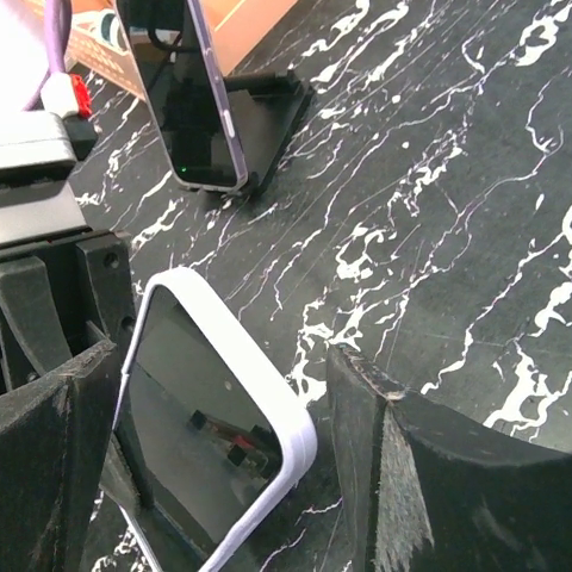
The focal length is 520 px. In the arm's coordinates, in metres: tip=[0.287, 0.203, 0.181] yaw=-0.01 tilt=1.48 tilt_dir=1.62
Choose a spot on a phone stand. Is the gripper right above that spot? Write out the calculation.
Phone stand: at (269, 95)
Going straight down, the gripper lands at: (220, 352)
Error right in the image: about -0.046 m, ignoring height (the point only appears right of the landing spot because of the viewpoint)
Error up in the image: about 0.329 m
Image right, in the arm's axes = (cos(yaw), sin(yaw)) = (cos(-0.01), sin(-0.01)) = (1.000, -0.010)
Image up, in the arm's axes = (-sin(yaw), cos(yaw)) = (0.010, 1.000)
Move = error right * image right + error up * image up = -0.046 * (1.000, -0.010) + 0.329 * (0.010, 1.000) = (-0.043, 0.329) m
Target = tip + move = (0.287, 0.203) + (-0.043, 0.329) = (0.244, 0.532) m
Length of the move = sqrt((-0.043)^2 + 0.329^2) = 0.332 m
Lined up (within 0.02 m)? 0.332 >= 0.02, so no
